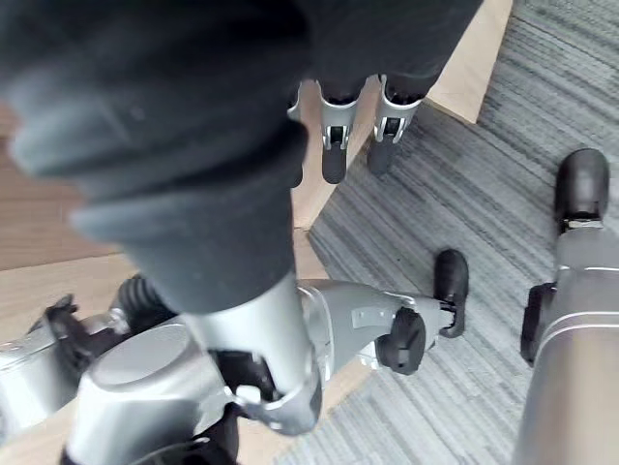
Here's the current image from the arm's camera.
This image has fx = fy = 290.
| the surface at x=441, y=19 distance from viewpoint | 3 in |
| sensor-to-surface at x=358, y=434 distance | 37 in |
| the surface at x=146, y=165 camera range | 3 in |
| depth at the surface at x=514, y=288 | 23 in |
